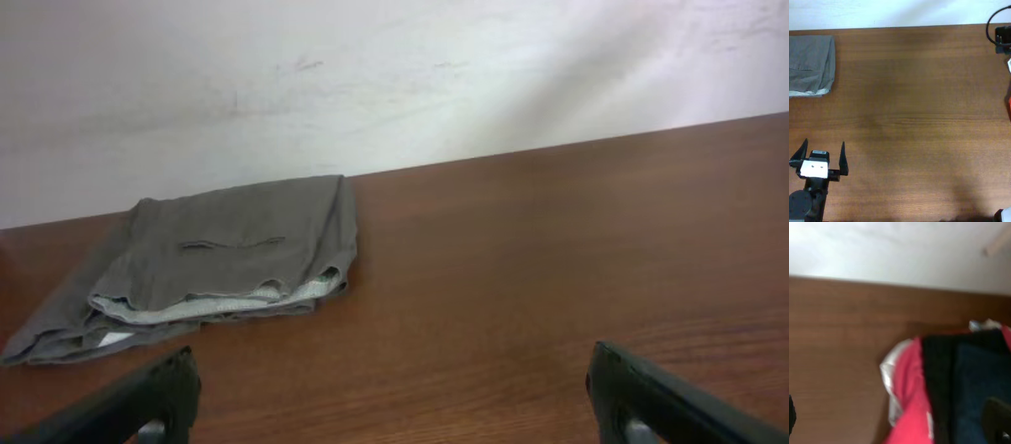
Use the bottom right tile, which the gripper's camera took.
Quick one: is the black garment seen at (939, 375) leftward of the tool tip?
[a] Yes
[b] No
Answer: b
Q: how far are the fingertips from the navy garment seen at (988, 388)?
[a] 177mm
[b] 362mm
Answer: b
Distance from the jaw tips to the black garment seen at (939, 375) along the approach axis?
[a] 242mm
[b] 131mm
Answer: a
